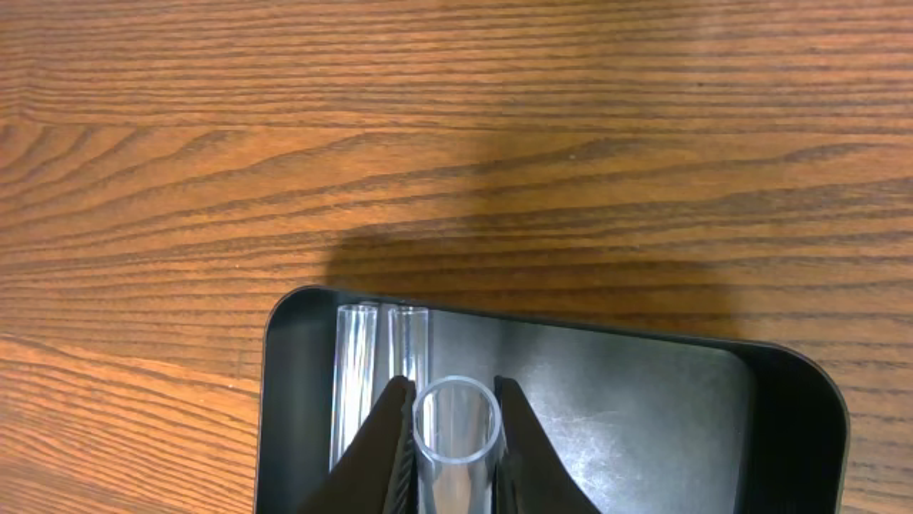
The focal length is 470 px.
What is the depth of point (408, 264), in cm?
20.7
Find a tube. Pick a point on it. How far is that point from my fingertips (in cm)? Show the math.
Where the fingertips would meet: pixel (458, 400), depth ≈ 9.8 cm
Tube: pixel (357, 316), depth ≈ 20.6 cm
Forward = object depth − fingertip depth = 20.6 − 9.8 = 10.8 cm
Right of the fingertips ≈ -4.4 cm
Down from the fingertips ≈ -0.5 cm
Straight-line distance = √(forward² + right² + down²) = √(10.8² + (-4.4)² + (-0.5)²) = 11.7 cm
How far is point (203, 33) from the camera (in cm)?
23.7
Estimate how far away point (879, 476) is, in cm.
16.1
